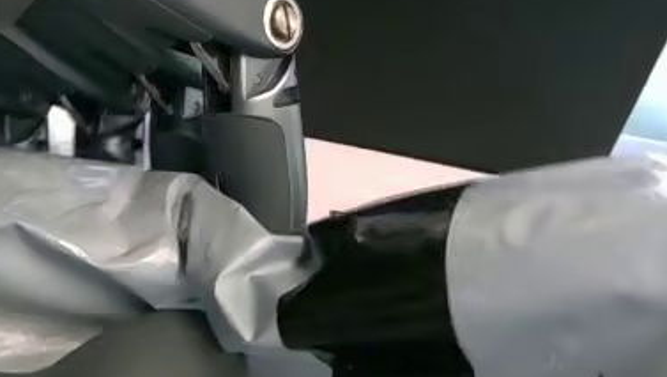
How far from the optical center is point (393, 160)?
0.911 feet

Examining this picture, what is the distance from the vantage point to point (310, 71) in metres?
0.264

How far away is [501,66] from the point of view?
257 mm

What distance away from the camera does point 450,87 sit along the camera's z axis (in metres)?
0.263

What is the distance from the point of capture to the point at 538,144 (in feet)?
0.894

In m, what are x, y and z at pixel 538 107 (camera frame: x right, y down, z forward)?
(0.067, -0.027, 0.265)

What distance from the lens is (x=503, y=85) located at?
26.1 centimetres

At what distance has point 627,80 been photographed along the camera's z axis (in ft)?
0.844

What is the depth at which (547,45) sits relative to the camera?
0.252 m

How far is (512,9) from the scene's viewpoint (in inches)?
9.66
